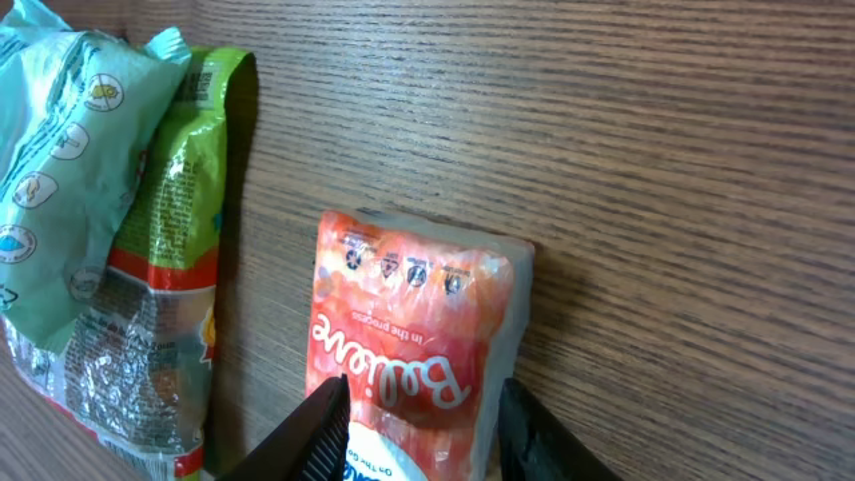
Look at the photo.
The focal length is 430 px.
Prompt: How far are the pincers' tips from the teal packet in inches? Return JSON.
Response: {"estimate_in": 5.7}

